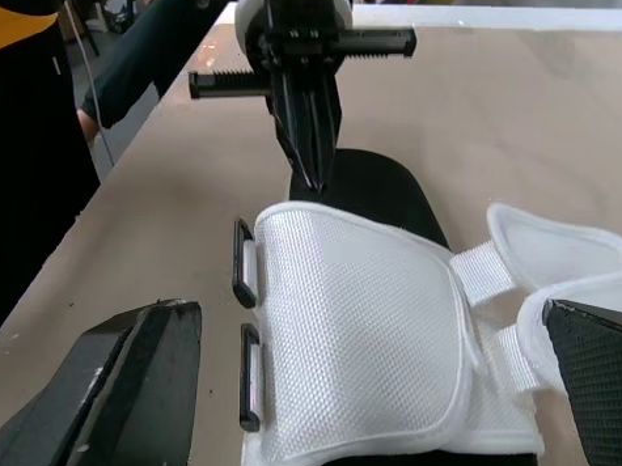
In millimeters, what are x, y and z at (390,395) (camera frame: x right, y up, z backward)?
(24, -49, -150)

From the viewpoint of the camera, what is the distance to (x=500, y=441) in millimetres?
153

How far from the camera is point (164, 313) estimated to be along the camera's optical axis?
0.082 meters

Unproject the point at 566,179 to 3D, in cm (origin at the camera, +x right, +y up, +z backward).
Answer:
(17.7, 3.7, -35.3)

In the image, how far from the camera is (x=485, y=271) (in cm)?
19.8

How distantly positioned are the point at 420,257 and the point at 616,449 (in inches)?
5.17

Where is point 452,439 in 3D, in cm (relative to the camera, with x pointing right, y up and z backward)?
(4.2, -6.1, -14.7)

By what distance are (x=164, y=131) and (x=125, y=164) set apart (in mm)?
54

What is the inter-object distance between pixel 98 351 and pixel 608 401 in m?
0.077

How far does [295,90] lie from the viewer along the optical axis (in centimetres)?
25.1

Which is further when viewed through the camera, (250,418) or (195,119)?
(195,119)

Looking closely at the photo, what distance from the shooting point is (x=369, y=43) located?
260 millimetres

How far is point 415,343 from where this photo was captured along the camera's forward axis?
16.6 centimetres

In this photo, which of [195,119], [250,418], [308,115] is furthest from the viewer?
[195,119]

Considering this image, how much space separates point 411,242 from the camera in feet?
0.685

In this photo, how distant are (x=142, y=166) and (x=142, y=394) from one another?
1.074ft

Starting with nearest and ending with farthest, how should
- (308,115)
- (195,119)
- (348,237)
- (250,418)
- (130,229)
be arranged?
1. (250,418)
2. (348,237)
3. (308,115)
4. (130,229)
5. (195,119)

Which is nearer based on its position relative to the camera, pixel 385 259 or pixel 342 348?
pixel 342 348

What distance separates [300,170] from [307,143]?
0.046 feet

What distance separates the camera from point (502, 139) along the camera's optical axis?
15.64 inches

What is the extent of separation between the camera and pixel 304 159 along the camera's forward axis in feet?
0.771

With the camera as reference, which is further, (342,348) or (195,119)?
(195,119)

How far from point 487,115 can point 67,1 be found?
0.325m
